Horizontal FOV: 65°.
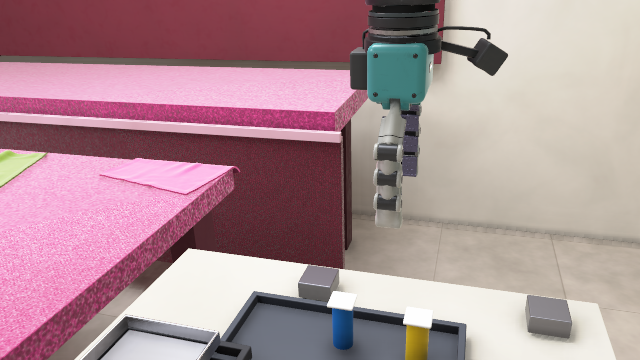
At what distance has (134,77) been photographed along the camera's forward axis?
6.953 ft

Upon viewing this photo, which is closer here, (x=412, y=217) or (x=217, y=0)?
(x=217, y=0)

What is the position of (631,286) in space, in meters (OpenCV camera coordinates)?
(1.230, 0.421, 1.999)

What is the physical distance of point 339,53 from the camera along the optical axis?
90.00 inches

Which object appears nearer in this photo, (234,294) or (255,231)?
(234,294)

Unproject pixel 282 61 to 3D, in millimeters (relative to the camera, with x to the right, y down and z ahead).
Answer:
(-182, -574, 2452)

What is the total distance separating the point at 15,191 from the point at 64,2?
174.1 cm

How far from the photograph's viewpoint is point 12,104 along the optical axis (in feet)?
6.12

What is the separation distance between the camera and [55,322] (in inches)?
30.97

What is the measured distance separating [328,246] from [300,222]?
12.4 cm

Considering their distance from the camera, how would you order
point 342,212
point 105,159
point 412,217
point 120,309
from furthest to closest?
1. point 412,217
2. point 120,309
3. point 342,212
4. point 105,159

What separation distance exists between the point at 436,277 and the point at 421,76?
5.843 ft

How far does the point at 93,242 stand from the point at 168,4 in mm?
1759

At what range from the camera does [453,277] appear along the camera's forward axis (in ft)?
6.88

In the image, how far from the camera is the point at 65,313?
2.642ft

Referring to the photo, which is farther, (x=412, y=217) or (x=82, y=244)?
(x=412, y=217)

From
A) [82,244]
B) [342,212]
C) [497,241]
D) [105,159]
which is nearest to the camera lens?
[82,244]

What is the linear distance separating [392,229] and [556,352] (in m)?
1.82

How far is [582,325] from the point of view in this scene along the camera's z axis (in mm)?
721

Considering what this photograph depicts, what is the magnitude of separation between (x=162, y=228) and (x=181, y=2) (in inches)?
66.60

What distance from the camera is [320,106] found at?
1583mm

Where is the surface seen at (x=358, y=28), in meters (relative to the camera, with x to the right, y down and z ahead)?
(0.169, -0.664, 2.220)

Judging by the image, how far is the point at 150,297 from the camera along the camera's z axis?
81.7cm
